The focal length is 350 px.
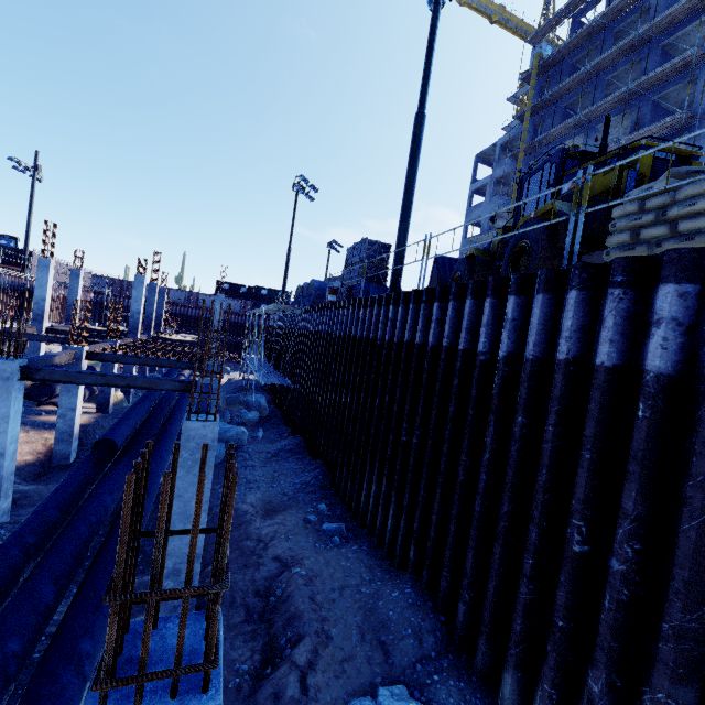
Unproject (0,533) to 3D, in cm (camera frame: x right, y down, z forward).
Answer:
(-915, 471, 916)

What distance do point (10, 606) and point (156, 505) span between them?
21.5 ft

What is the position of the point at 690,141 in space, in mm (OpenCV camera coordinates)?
(22778, -14232, 23781)

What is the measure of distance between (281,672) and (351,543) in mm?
3584

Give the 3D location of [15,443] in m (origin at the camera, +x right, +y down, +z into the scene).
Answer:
(-9.32, 2.52, 9.76)

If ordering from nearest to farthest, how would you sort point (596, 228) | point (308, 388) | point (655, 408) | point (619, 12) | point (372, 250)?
point (655, 408), point (596, 228), point (372, 250), point (308, 388), point (619, 12)

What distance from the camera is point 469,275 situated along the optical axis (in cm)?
1130

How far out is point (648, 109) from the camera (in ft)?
87.1

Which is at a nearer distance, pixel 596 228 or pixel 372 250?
pixel 596 228

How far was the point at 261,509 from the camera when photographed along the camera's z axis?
10320mm

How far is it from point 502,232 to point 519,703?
10.8m

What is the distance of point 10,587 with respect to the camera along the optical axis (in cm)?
591

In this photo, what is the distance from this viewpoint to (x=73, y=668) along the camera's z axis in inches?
178

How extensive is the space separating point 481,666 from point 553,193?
9.84 metres

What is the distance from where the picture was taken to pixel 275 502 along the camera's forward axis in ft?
35.6

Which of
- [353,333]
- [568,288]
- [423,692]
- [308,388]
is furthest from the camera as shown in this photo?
[308,388]

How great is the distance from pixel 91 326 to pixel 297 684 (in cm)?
3101

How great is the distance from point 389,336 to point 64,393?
522 inches

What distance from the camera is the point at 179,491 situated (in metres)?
6.23

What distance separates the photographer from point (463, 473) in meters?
5.89

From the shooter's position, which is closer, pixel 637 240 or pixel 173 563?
pixel 637 240

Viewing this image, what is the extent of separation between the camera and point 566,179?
8.67 meters

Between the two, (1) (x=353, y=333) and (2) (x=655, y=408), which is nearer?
(2) (x=655, y=408)
